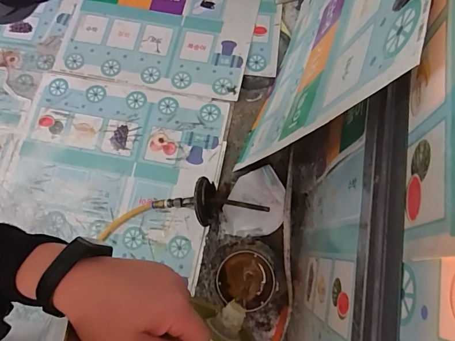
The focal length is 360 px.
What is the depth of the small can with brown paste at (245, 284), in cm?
54.9
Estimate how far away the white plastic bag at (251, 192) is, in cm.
62.6
